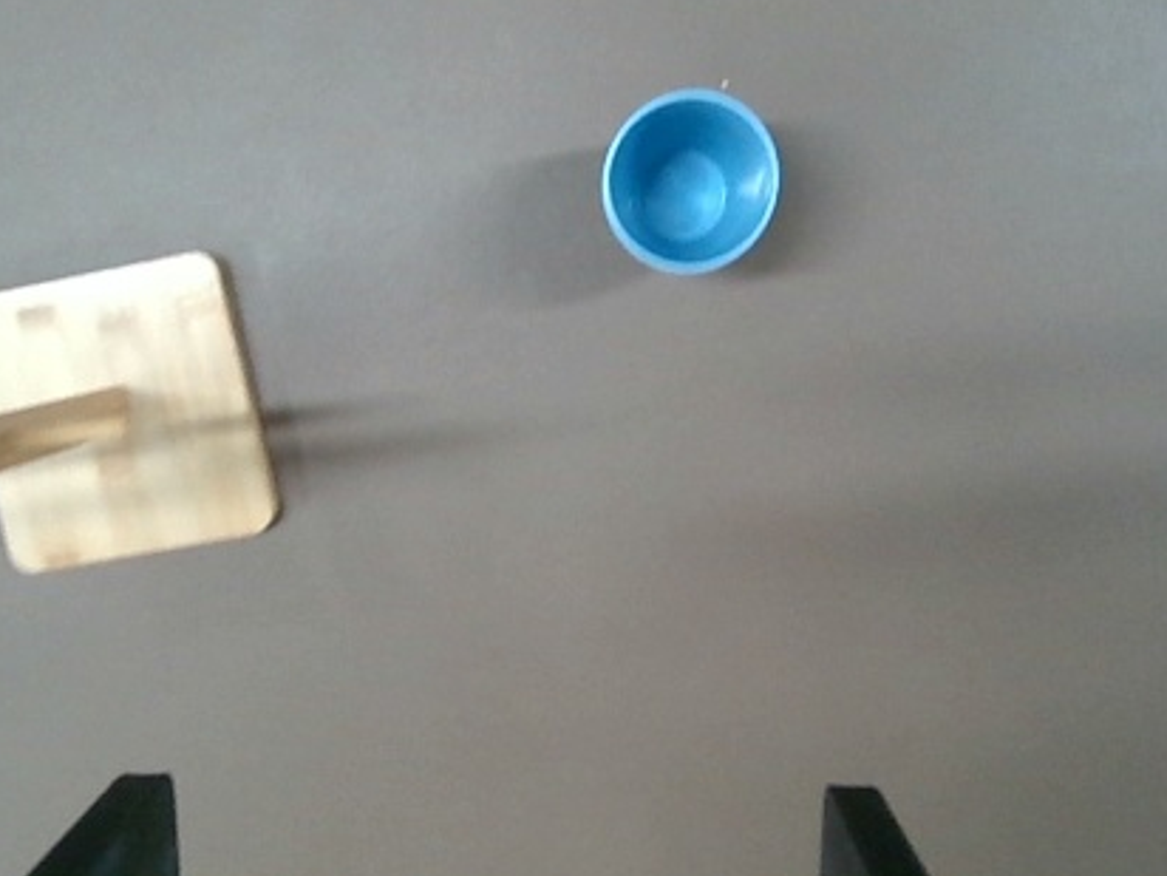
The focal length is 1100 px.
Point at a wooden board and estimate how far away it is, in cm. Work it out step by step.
Pixel: (143, 327)
Endpoints: (85, 277), (142, 554)
Span in the image = √((142 − 85)² + (554 − 277)²) = 283 px
Actual span ≈ 16.1 cm
Depth = focal length × actual span ÷ span in the image = 1100 × 16.1 ÷ 283 = 62.6 cm
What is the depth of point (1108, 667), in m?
0.620
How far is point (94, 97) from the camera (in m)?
0.606
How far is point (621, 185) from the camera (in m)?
0.542
